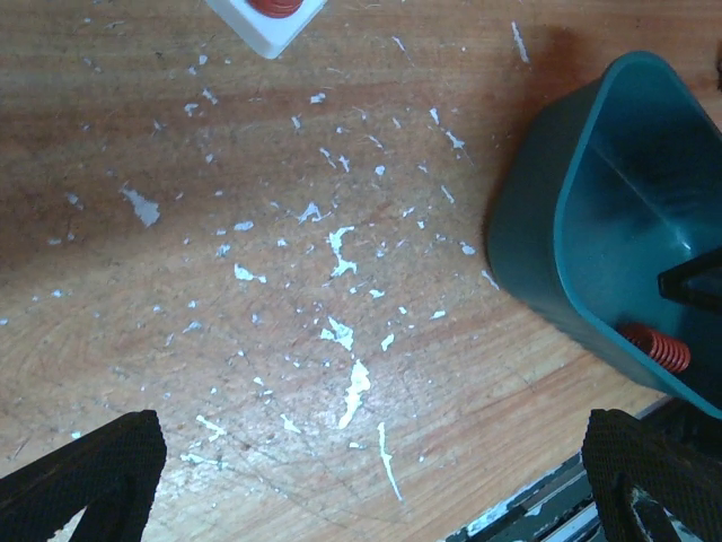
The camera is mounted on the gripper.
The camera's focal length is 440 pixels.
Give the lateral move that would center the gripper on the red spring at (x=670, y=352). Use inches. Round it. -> 9 inches right
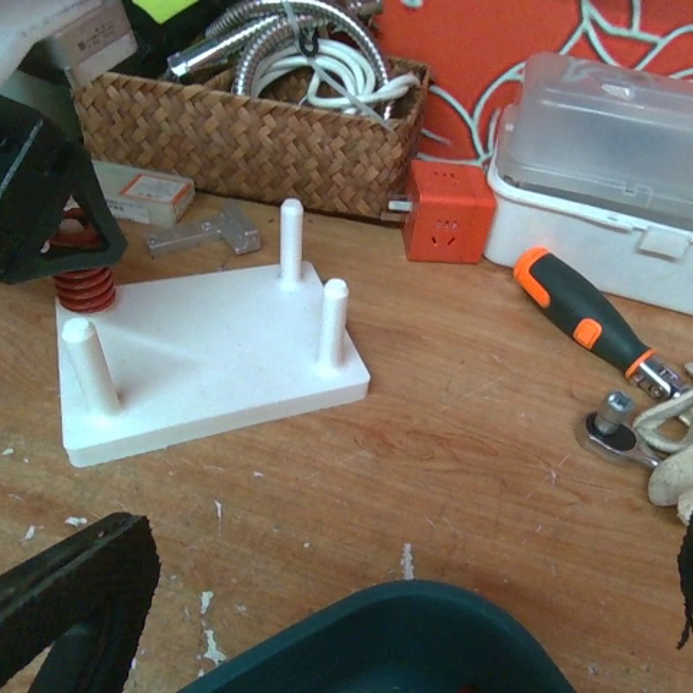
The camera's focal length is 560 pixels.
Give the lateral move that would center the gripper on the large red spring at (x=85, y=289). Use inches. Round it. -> 7 inches left
